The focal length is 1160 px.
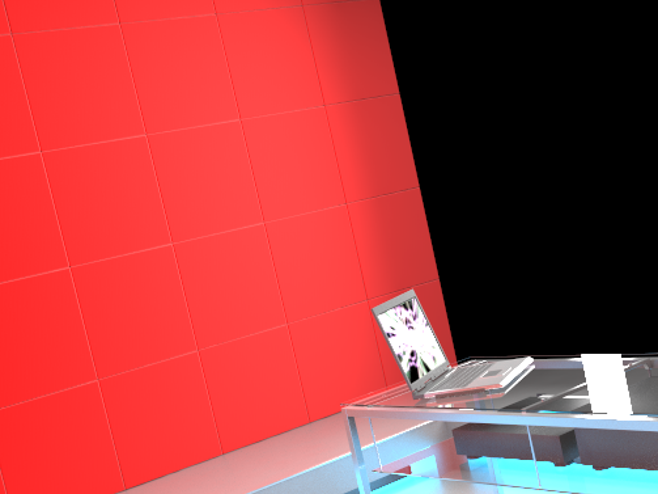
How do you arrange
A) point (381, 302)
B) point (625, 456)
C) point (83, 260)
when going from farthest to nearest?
point (381, 302) > point (83, 260) > point (625, 456)

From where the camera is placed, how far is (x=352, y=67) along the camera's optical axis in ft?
19.6

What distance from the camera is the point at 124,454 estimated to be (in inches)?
201

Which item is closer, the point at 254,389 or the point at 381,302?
the point at 254,389

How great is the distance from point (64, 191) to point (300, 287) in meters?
1.25

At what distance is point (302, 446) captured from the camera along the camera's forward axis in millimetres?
5153

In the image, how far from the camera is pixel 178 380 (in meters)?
5.27

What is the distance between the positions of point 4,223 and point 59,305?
41 centimetres

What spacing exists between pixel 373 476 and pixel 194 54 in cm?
212

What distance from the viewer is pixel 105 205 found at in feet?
16.9

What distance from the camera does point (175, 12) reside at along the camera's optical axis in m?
5.44

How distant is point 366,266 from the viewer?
5926mm

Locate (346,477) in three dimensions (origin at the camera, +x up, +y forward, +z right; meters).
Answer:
(-0.96, 4.78, 0.07)

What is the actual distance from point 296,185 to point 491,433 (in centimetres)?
272

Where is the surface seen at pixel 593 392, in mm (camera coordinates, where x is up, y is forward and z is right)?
(-365, 2877, 665)

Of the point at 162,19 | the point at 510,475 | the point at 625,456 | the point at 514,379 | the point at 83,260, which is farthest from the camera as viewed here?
the point at 162,19

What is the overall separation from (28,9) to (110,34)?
1.22ft

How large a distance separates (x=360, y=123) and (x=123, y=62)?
130cm

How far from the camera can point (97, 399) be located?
5.05 m

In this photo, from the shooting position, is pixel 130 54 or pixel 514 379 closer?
pixel 514 379

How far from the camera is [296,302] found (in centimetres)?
567

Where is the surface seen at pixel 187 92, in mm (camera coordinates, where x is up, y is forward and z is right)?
(707, 5436, -648)

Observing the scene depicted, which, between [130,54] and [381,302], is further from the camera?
[381,302]
